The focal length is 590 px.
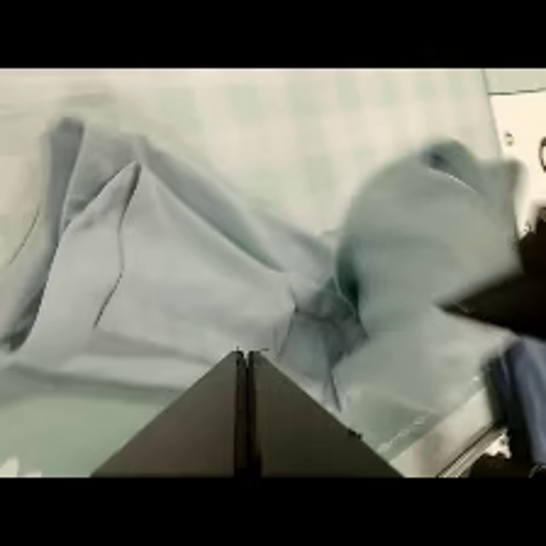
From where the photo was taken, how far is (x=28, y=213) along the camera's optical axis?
404 millimetres

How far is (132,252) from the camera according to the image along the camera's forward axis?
454 millimetres

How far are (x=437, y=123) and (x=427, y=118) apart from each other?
0.069ft

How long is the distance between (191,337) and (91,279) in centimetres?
9.8

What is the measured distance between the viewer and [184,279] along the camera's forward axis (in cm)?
48.3

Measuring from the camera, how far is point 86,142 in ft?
1.43

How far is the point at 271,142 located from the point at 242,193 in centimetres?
6.7

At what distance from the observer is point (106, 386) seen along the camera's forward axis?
432mm

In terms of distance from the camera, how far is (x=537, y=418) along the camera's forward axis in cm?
76.9

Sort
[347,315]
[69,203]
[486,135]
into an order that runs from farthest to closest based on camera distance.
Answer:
[486,135], [347,315], [69,203]

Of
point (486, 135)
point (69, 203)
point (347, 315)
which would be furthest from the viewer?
point (486, 135)

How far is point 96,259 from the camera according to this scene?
0.43 m

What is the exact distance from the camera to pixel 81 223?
429mm

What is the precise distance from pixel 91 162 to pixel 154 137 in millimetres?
64

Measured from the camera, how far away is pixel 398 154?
0.69 meters

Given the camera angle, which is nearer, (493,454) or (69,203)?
(69,203)

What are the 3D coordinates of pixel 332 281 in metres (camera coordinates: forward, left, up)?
(0.598, -0.080, 0.001)

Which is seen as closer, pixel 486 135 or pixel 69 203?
pixel 69 203

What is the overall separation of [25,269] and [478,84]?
687 mm

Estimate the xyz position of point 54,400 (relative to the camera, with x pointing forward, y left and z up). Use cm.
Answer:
(40.7, 13.9, -8.3)

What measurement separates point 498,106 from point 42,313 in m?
0.72

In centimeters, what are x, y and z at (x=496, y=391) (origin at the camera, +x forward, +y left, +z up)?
(79.1, -32.6, -14.7)
